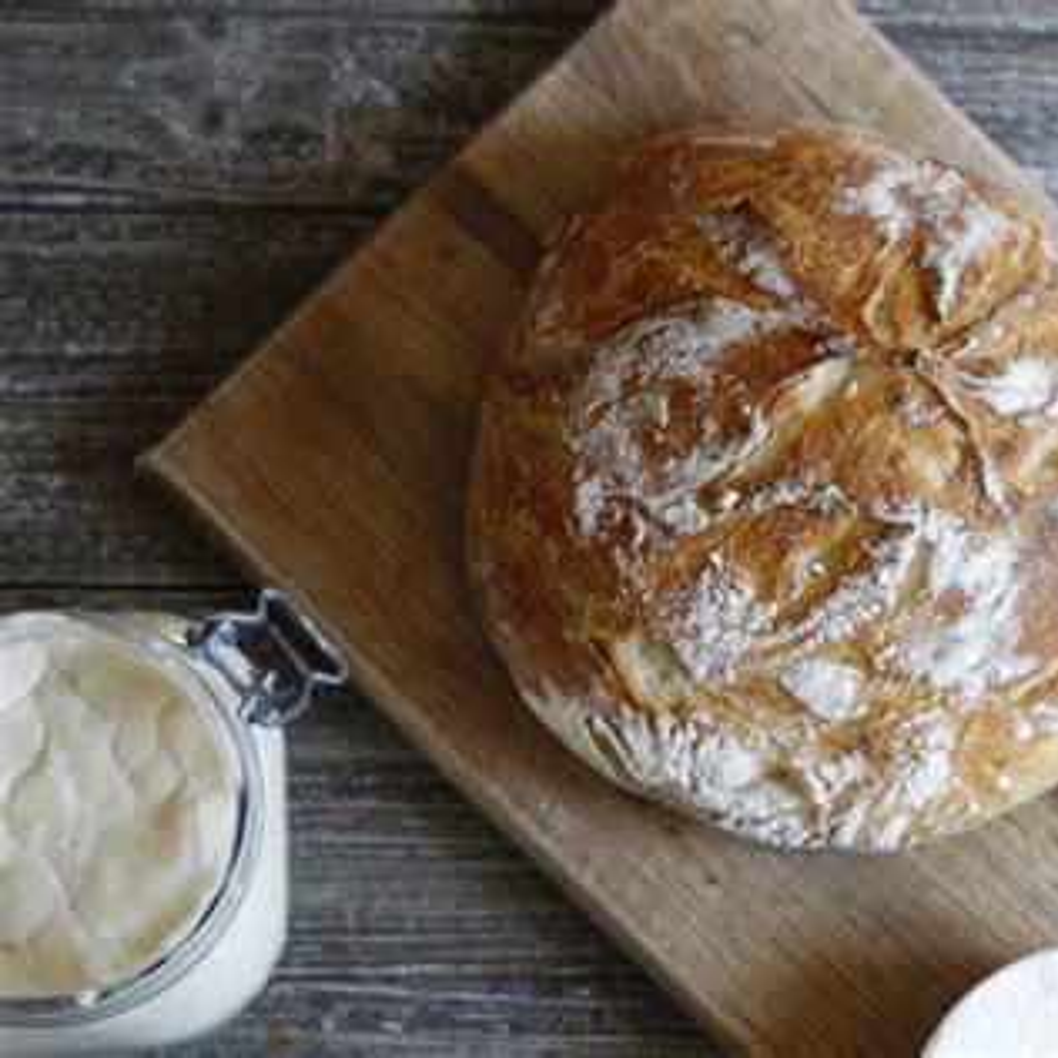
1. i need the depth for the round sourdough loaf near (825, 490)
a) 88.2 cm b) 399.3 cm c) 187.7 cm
a
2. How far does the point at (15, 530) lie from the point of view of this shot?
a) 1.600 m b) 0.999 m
b
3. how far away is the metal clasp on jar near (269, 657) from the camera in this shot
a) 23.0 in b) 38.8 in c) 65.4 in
b
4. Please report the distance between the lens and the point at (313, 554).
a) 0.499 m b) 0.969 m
b
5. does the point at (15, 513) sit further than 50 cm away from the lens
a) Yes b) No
a
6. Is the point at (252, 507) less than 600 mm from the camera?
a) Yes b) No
b
